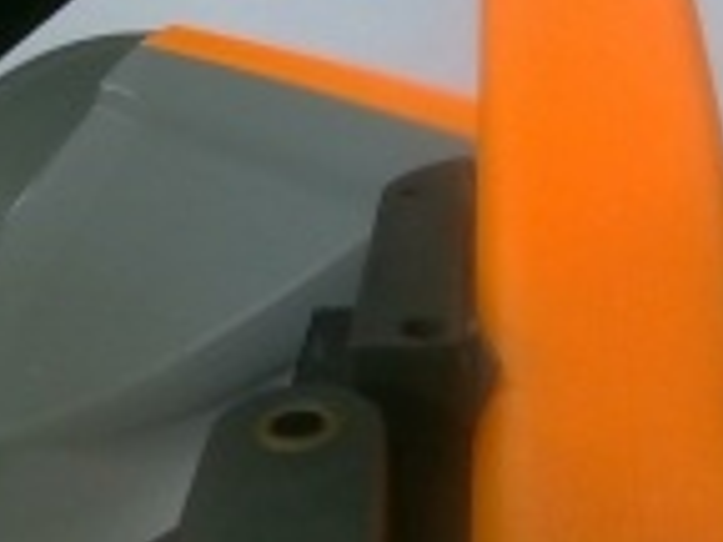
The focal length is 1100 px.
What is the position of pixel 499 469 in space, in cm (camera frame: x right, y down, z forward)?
(1.0, 1.4, 7.6)

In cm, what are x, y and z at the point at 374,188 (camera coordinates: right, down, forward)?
(0.4, -2.0, 26.1)

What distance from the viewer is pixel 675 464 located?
0.073 meters

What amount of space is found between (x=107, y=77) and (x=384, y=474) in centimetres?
31.0

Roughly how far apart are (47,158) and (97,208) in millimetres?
40

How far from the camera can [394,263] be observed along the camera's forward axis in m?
0.087

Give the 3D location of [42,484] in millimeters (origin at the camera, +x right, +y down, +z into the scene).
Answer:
(-69, 46, 253)

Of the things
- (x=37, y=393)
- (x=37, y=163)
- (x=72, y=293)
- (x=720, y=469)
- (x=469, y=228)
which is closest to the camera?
(x=720, y=469)

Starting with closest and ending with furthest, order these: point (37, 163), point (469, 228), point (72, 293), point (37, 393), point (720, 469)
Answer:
point (720, 469)
point (469, 228)
point (37, 393)
point (72, 293)
point (37, 163)

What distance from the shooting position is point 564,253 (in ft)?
0.270

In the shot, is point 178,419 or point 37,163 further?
point 37,163

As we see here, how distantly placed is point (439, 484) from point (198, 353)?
145 mm

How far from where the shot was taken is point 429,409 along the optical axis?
7.7 centimetres

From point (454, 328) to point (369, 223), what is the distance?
17.8 cm

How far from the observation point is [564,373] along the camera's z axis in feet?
0.255

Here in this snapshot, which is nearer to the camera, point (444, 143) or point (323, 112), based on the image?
point (444, 143)

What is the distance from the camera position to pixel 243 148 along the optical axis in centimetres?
30.0

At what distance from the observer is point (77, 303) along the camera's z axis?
0.289 metres

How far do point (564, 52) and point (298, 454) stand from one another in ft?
0.130

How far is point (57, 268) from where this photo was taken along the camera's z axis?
0.304m

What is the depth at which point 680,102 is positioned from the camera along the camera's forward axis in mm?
86

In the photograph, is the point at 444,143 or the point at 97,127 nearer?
the point at 444,143
